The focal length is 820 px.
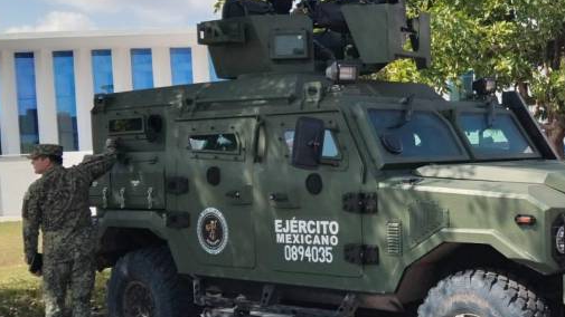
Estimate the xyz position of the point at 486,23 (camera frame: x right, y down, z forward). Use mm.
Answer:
(3091, -2044, 12551)

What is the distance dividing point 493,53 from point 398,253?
8267mm

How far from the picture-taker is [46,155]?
6363 mm

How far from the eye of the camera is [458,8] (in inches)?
438

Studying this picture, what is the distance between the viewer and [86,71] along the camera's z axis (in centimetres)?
4218

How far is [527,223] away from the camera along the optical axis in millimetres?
4380

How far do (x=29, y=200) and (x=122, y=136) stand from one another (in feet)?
3.27

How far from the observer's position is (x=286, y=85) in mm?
5826

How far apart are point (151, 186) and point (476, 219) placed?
282cm

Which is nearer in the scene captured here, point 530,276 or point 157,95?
point 530,276

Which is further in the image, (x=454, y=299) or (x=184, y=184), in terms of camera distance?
(x=184, y=184)

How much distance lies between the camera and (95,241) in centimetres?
641

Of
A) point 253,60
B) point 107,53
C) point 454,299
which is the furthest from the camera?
point 107,53

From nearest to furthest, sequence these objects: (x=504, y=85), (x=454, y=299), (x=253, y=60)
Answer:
(x=454, y=299)
(x=253, y=60)
(x=504, y=85)

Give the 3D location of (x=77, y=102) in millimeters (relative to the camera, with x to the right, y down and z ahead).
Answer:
(-10414, -2866, 42252)

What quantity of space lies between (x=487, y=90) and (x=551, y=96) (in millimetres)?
8813

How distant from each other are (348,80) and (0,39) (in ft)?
124

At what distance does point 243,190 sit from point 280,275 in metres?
0.66

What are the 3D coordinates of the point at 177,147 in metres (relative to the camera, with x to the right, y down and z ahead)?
(-0.81, -0.08, 6.34)

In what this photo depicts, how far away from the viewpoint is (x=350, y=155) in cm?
527

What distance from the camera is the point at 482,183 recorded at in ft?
15.6

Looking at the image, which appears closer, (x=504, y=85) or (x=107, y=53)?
(x=504, y=85)

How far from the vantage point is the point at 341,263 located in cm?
525
